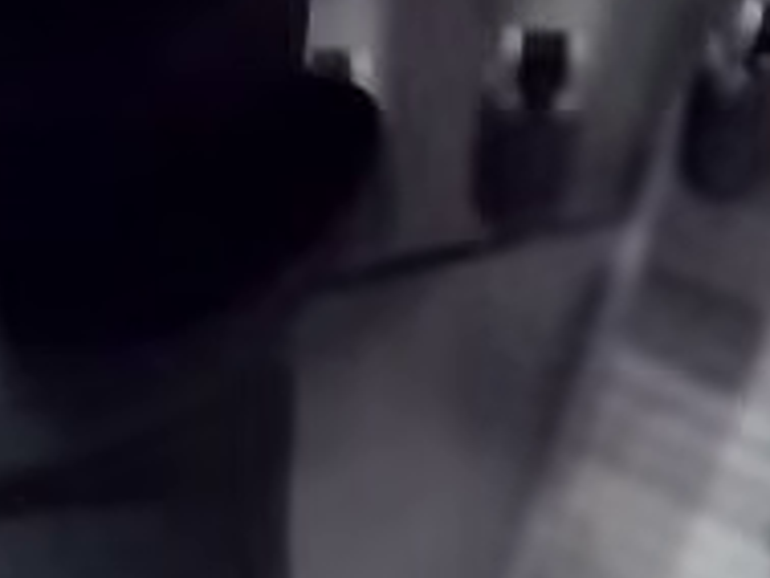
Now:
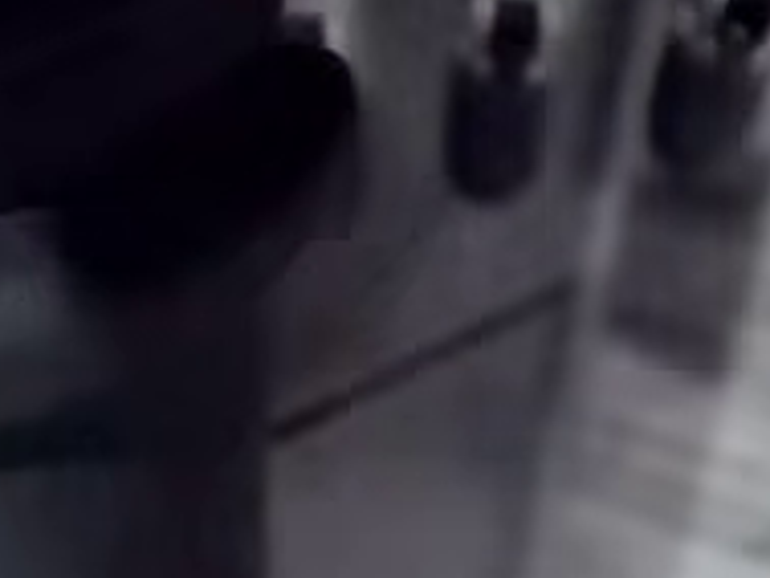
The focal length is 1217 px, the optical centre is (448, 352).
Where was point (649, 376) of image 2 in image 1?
[675, 341]
